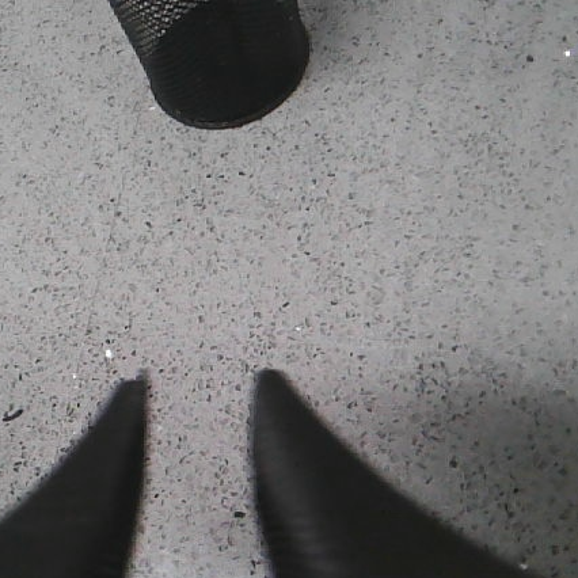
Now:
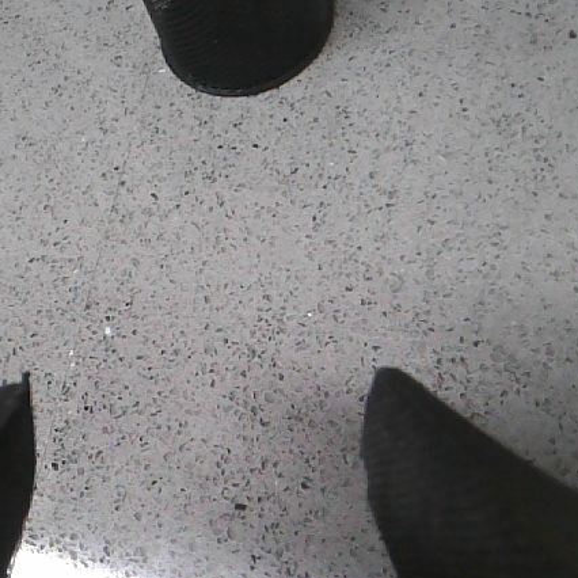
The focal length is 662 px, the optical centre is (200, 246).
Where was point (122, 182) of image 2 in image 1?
[118, 213]
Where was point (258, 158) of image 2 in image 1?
[244, 184]
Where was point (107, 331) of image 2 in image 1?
[108, 354]
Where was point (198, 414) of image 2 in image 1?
[197, 428]
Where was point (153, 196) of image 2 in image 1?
[148, 224]
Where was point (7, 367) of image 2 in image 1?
[13, 392]
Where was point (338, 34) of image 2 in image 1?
[314, 68]
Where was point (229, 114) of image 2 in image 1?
[216, 145]
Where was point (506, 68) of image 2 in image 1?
[471, 92]
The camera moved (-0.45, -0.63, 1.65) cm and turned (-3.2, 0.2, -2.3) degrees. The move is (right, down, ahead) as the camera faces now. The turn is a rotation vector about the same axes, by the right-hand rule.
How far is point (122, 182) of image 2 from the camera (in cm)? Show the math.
In image 1: (118, 213)
Lens distortion: small
With the camera's turn undone = (118, 213) rotated by (3.2, -0.2, 2.3) degrees = (117, 172)
Disparity in y = 172 - 182 = -10 px
Pixels from centre = 172 - 246 = -74 px
Depth = (focal length · move down - pixels from centre · move ahead) / disparity = (662 · (-0.63) - (-74) · 1.65) / (-10) = (-417.06 - (-122.1)) / (-10) = -294.96 / (-10) = 29.5 cm
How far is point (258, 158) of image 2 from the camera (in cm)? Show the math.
In image 1: (244, 184)
Lens distortion: small
With the camera's turn undone = (244, 184) rotated by (3.2, -0.2, 2.3) degrees = (245, 148)
Disparity in x = 245 - 258 = -13 px
Pixels from centre = 245 - 200 = 45 px
Depth = (focal length · move right - pixels from centre · move ahead) / disparity = (662 · (-0.45) - 45 · 1.65) / (-13) = (-297.9 - 74.25) / (-13) = -372.15 / (-13) = 28.6 cm
